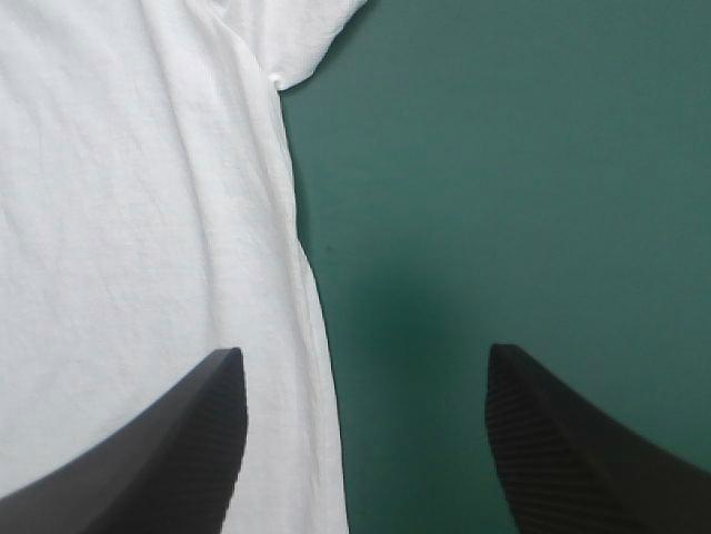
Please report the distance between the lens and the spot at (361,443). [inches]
11.6 in
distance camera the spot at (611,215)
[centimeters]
29.3 cm
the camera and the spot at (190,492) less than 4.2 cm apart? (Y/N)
N
